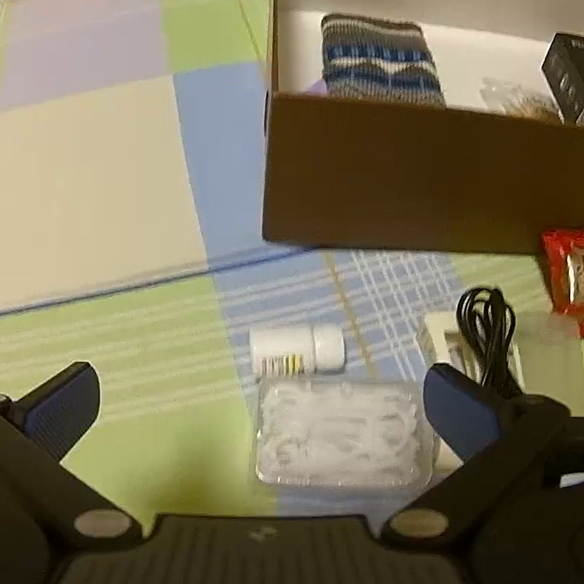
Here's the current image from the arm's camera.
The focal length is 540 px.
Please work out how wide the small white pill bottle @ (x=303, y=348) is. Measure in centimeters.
Somewhere near 2.4 cm.
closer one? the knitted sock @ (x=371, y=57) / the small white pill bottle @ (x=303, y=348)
The small white pill bottle is closer.
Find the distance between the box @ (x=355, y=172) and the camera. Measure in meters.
0.261 m or so.
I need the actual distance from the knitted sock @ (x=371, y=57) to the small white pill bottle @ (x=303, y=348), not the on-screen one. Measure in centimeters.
My estimate is 22.9 cm.
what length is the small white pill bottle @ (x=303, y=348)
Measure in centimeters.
I'd put the small white pill bottle @ (x=303, y=348) at 4.7 cm.
